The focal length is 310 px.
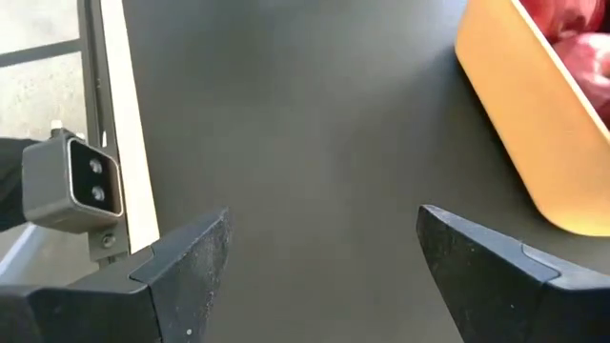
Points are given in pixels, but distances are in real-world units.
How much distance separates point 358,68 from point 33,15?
32.1 cm

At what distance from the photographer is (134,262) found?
65mm

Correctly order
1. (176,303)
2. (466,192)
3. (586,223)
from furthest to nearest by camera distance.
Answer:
(466,192)
(586,223)
(176,303)

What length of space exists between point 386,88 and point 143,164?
204 mm

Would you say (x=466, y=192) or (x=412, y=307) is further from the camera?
(x=466, y=192)

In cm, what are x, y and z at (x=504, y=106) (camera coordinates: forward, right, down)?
(20.9, 13.7, -4.5)

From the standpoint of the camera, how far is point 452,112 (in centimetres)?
25.1

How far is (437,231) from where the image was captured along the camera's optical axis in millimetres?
94

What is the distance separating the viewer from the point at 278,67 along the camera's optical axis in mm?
270

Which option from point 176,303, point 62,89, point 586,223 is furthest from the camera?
point 62,89

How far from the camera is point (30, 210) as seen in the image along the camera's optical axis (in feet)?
0.521

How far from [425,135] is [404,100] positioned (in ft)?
0.116

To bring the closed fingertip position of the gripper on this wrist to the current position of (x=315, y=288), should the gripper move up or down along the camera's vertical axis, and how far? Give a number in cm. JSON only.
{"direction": "down", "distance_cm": 5.8}

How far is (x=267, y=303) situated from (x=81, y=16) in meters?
0.324

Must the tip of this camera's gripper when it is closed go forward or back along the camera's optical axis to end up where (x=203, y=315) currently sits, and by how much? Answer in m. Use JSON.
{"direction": "back", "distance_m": 0.027}

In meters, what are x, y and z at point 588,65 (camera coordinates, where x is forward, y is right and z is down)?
(0.171, 0.159, -0.060)

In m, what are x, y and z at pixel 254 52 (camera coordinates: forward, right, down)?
(0.277, -0.045, -0.108)

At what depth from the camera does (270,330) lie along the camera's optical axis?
194mm

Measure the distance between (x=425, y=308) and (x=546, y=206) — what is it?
0.102m

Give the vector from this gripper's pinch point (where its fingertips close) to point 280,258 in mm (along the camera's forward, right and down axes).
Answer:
(101, -27, 40)

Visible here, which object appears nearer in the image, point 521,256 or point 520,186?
point 521,256

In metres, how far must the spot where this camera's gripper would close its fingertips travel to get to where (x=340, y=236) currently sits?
0.110

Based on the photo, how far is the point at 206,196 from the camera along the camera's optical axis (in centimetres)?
22.6

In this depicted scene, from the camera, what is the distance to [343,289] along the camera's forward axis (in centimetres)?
20.3

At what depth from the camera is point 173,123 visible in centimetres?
24.9

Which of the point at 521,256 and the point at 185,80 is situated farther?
the point at 185,80

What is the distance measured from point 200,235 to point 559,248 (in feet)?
0.795
